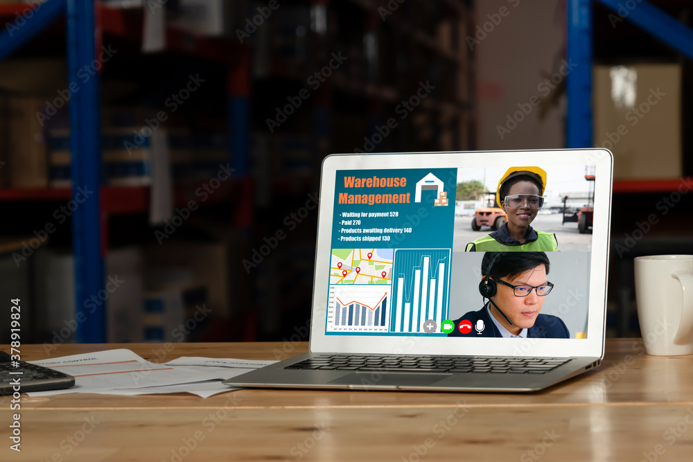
Compute the depth of the laptop at x=443, y=285 in camera coordinates. Answer: 45.6 in.
Next, the distance between the laptop at x=443, y=285 and the laptop keyboard at x=430, y=363. Answer: 3.7 in.
Distance, the point at x=495, y=212 to the point at x=423, y=306? Answer: 4.9 in.
i need the depth for the point at x=423, y=306 Answer: 45.7 in.
